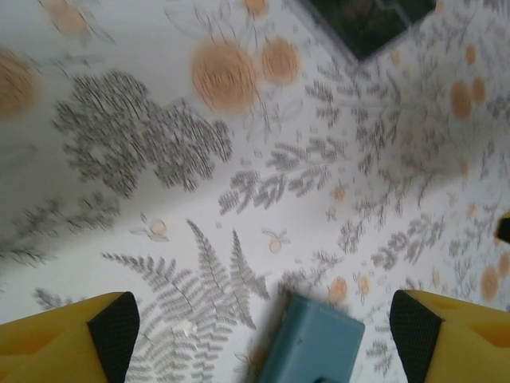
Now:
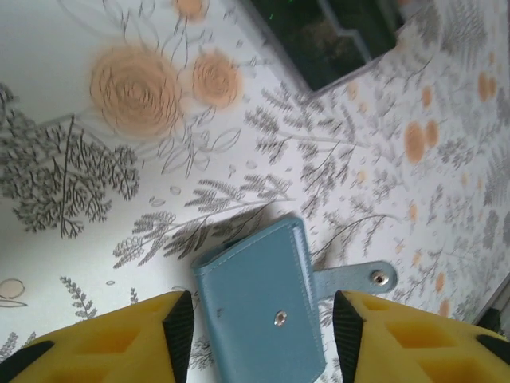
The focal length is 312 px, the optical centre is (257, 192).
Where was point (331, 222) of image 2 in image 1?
[385, 178]
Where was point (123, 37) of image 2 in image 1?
[211, 37]
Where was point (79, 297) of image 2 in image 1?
[199, 235]
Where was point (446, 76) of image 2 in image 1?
[491, 32]
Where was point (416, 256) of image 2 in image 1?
[470, 210]
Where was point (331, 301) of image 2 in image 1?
[391, 248]
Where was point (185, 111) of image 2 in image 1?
[259, 90]
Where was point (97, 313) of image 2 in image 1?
[212, 248]
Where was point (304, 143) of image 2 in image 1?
[355, 109]
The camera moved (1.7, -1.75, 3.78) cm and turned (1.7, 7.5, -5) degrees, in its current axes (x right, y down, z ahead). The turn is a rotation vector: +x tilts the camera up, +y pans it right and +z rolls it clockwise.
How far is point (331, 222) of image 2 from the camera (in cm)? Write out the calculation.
Same point in image 1: (385, 178)
Lens distortion: small
Corrected for the turn = (385, 178) rotated by (-1.7, -7.5, 5) degrees = (340, 197)
Parallax in y = 197 - 222 = -25 px
Pixels from centre = 197 - 192 = 5 px
Depth = (focal length * move down - pixels from centre * move ahead) / parallax = (312 * (-1.75) - 5 * 3.78) / (-25) = (-546 - 18.9) / (-25) = -564.9 / (-25) = 22.6 cm
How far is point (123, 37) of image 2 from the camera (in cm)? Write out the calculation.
Same point in image 1: (211, 37)
Lens distortion: small
Corrected for the turn = (211, 37) rotated by (-1.7, -7.5, 5) degrees = (183, 39)
Parallax in x = 183 - 123 = 60 px
Pixels from centre = 183 - 257 = -74 px
Depth = (focal length * move right - pixels from centre * move ahead) / parallax = (312 * 1.7 - (-74) * 3.78) / 60 = (530.4 - (-279.72)) / 60 = 810.12 / 60 = 13.5 cm
